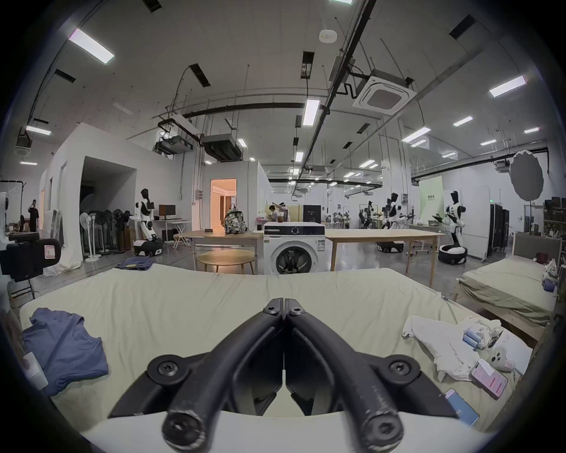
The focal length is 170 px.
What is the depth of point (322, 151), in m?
8.621
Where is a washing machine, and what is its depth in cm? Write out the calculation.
Location: (293, 246)
Endpoints: (263, 248), (324, 248)
Size in pixels = 324 - 263 = 61 px
Physical size ~ 57.8 cm
Depth = focal length * physical size / size in pixels = 170 * 57.8 / 61 = 161.1 cm
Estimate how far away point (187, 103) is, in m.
4.437
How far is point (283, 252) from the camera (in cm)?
160.4
